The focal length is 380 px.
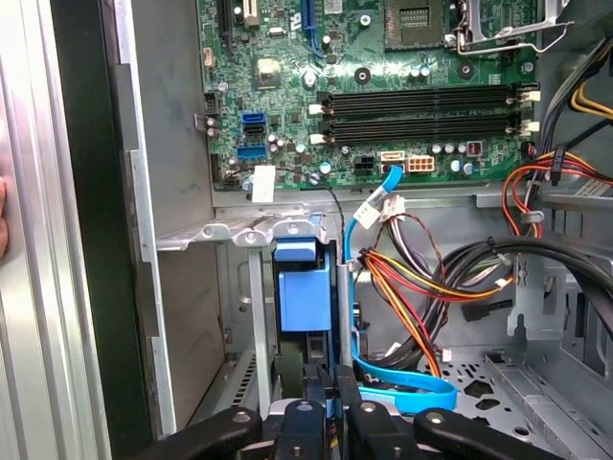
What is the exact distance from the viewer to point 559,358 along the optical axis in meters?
0.261

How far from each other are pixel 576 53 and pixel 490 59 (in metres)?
0.066

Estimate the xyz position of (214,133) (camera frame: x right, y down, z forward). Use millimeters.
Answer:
(-69, -76, 282)

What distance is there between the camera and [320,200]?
0.302 metres

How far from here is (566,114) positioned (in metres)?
0.284

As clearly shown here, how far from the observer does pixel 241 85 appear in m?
0.286

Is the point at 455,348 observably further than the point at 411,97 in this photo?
Yes

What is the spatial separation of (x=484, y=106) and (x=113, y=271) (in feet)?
0.867

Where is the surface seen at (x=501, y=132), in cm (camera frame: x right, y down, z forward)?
(14.2, -7.5, 27.4)

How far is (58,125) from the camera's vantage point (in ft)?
1.040

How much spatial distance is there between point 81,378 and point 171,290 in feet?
0.682

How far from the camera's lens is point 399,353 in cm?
24.8

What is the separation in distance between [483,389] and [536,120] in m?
0.204

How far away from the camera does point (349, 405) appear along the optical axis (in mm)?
117

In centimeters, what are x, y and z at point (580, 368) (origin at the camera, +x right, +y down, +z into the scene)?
(17.5, 8.5, 23.9)

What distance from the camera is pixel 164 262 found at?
21.5 cm

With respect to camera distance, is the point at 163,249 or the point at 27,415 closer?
the point at 163,249

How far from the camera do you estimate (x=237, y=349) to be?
0.328m

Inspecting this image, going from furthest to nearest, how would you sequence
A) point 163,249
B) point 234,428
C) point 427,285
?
point 427,285 > point 163,249 > point 234,428

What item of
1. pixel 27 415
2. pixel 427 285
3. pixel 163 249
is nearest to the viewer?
pixel 163 249

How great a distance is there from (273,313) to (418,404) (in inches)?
3.09

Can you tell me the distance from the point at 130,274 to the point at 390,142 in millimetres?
208

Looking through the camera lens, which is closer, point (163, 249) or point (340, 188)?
point (163, 249)
